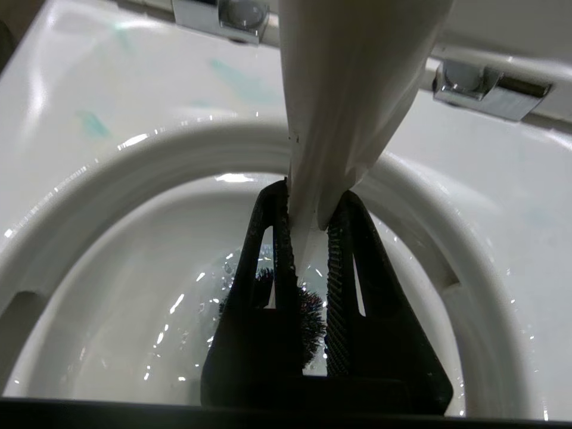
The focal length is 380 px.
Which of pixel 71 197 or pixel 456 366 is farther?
pixel 456 366

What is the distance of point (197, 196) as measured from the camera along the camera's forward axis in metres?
0.285

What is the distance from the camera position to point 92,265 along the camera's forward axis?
26.1 centimetres

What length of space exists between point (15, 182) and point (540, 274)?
11.67 inches

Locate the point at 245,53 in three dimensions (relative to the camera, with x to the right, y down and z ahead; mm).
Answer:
(-26, -103, 245)

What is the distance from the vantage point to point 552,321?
211mm

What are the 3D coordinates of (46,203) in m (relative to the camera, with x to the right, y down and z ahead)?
(-0.131, -0.006, 0.202)

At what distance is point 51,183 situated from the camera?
204mm

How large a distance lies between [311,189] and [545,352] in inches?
7.17

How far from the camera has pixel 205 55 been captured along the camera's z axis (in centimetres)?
24.1

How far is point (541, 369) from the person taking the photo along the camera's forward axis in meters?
0.202

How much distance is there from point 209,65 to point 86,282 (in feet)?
0.561

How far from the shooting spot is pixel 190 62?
23.8 cm

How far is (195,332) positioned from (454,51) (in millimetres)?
294

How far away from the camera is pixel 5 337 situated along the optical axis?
0.686 feet

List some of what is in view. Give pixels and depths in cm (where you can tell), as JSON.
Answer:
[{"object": "toilet brush", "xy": [344, 89]}, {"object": "seat hinges", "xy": [487, 89], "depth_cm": 23.5}]

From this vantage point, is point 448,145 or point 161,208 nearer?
point 448,145
